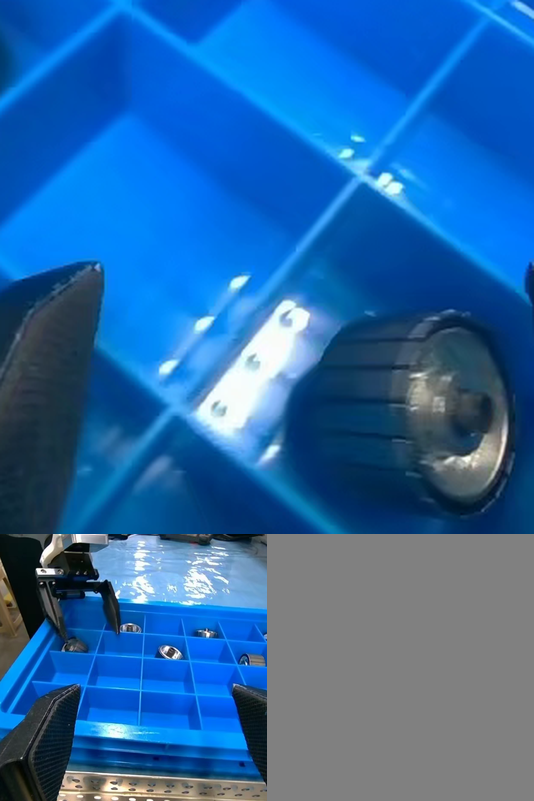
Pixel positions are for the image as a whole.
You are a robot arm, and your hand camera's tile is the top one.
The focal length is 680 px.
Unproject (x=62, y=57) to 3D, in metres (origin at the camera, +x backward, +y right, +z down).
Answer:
(-0.118, -0.037, -0.038)

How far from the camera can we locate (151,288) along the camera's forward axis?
13.6cm

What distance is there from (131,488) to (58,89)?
0.239 feet

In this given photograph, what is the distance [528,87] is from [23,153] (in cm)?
10.6

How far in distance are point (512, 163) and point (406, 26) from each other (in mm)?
41

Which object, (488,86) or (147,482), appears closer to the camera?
(147,482)

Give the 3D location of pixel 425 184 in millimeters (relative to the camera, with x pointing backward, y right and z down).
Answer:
(-155, 37, -19)

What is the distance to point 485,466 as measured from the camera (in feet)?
0.36

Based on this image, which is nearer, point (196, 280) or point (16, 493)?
point (16, 493)

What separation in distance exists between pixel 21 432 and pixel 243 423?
63 millimetres

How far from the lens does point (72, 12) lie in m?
0.14

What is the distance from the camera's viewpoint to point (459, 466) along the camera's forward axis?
0.11m

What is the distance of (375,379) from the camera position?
0.11 metres

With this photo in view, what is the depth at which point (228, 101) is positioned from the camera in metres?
0.13

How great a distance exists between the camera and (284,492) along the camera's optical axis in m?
0.10

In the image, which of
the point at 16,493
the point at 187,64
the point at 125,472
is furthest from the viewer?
the point at 187,64

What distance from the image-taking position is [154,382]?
10.1 cm
